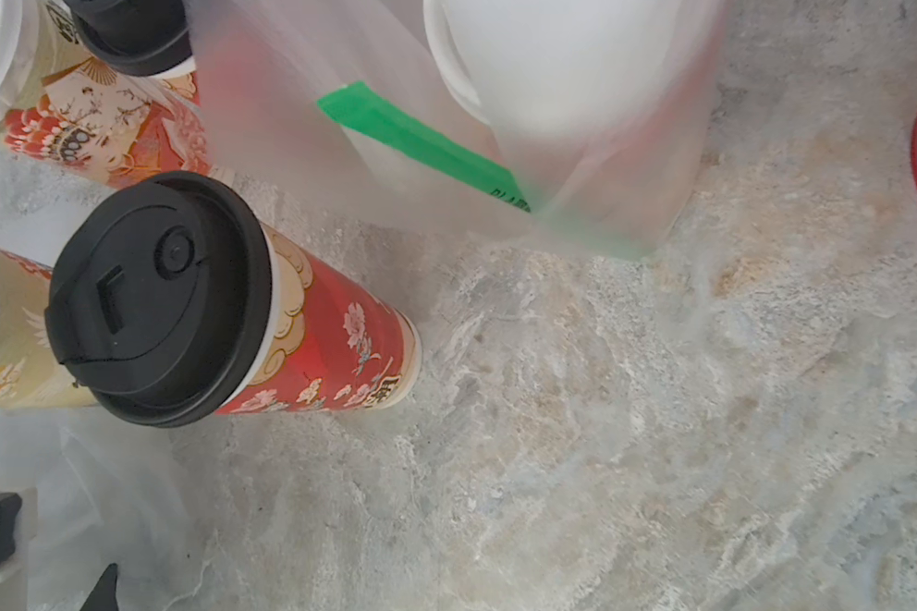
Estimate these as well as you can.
(1) open gripper how much for the lid @ (161, 274)?
Solution: Roughly 0.083 metres.
